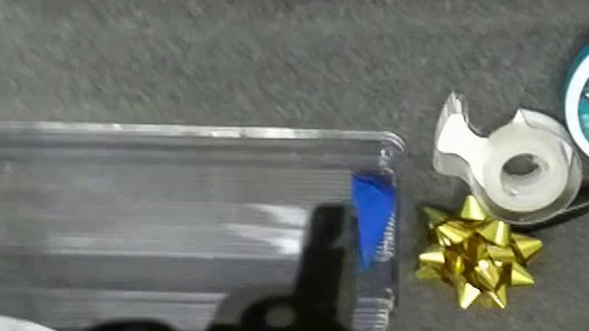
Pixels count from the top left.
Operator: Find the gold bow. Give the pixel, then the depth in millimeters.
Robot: [480, 253], 451 mm
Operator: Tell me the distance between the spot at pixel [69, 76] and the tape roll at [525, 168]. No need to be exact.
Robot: 240 mm
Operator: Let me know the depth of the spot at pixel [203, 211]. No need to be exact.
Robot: 477 mm
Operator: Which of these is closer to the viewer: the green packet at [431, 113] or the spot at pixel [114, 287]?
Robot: Can't see any green packet
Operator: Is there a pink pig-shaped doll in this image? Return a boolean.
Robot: False
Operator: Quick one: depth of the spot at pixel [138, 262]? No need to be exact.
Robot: 502 mm
